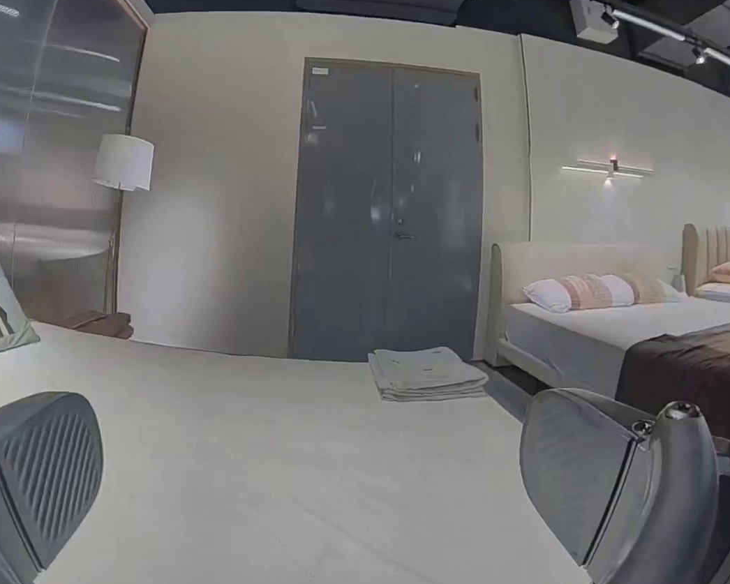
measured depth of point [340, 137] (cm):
278.8
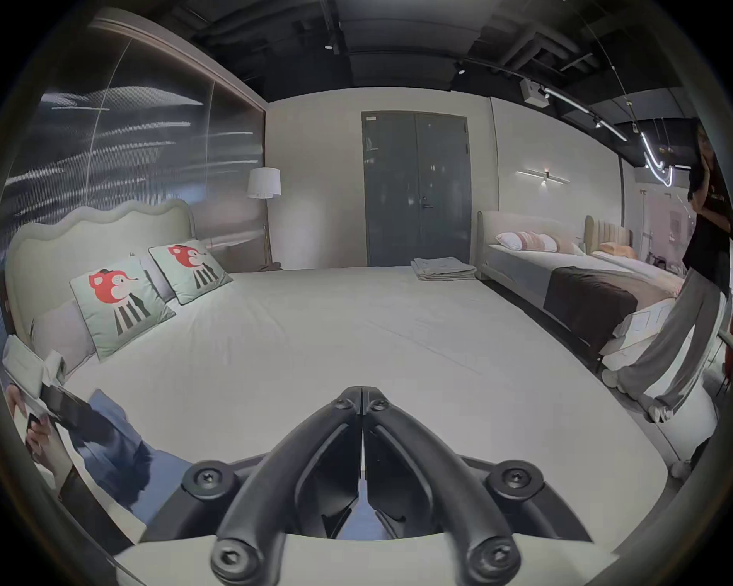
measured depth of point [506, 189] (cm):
247.7
